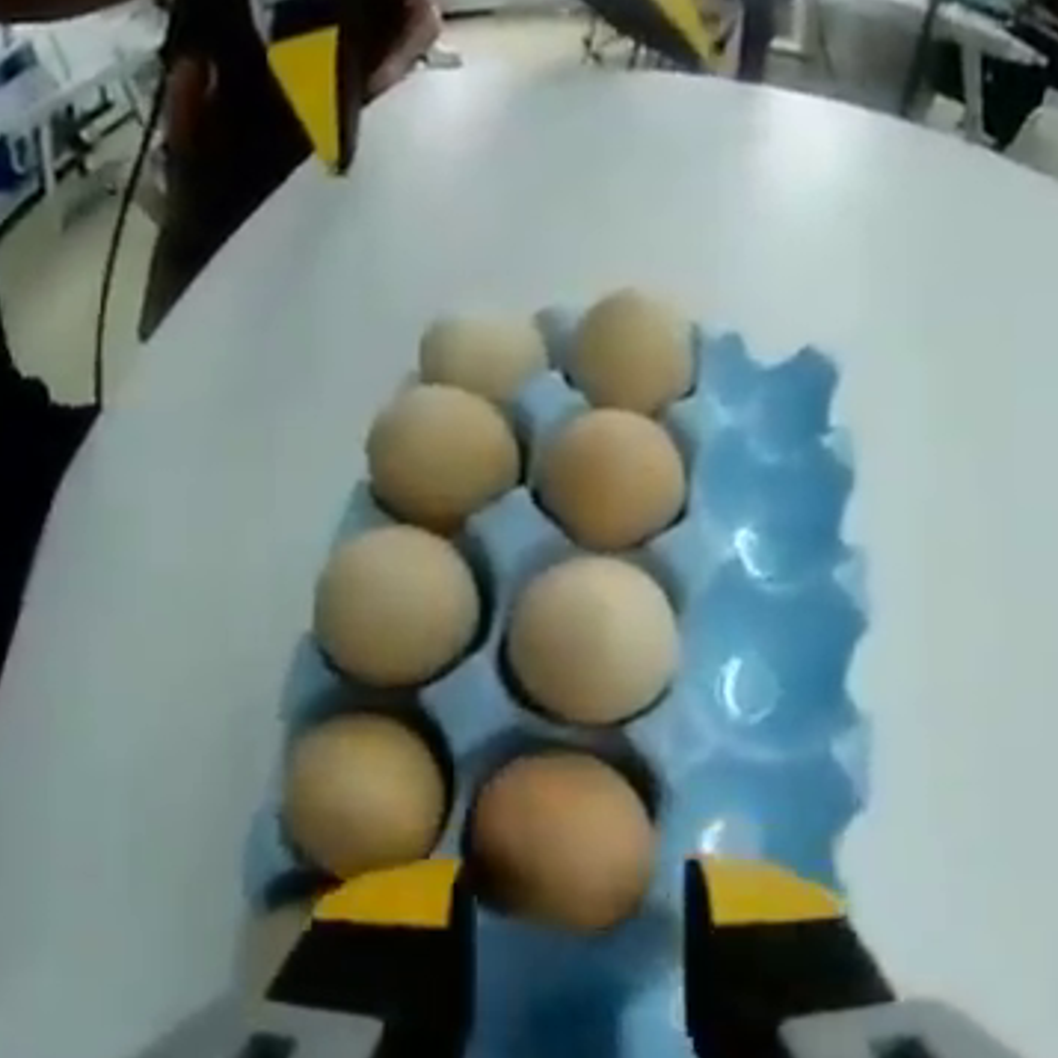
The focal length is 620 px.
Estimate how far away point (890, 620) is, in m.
0.18
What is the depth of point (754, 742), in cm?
14.5
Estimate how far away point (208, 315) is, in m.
0.27
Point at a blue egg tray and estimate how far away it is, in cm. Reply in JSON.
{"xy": [745, 760], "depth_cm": 14.1}
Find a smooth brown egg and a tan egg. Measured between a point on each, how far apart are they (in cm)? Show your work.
Smooth brown egg: at (443, 448), depth ≈ 15.5 cm
Tan egg: at (609, 469), depth ≈ 15.4 cm
Gap across the image ≈ 4.3 cm
Depth gap = 15.5 − 15.4 = 0.1 cm
Total distance = √(gap across the image² + depth gap²) = √(4.3² + 0.1²) = 4.3 cm
